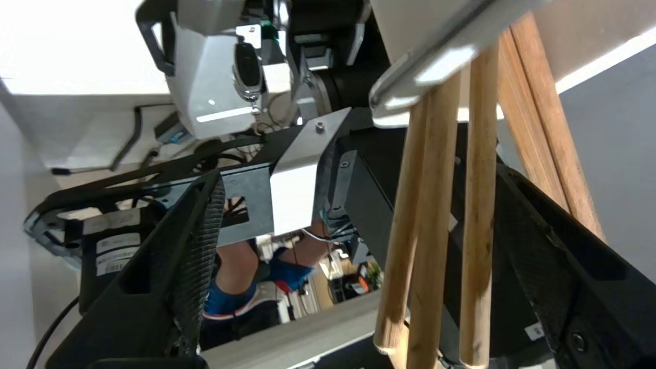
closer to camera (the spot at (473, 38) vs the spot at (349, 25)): the spot at (473, 38)
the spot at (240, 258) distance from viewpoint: 113.1 cm
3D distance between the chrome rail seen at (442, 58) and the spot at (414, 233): 4.5 cm
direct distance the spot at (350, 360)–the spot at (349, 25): 78.1 cm
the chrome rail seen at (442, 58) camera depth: 8.0 cm
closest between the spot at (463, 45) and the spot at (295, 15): the spot at (463, 45)
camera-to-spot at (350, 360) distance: 89.6 cm
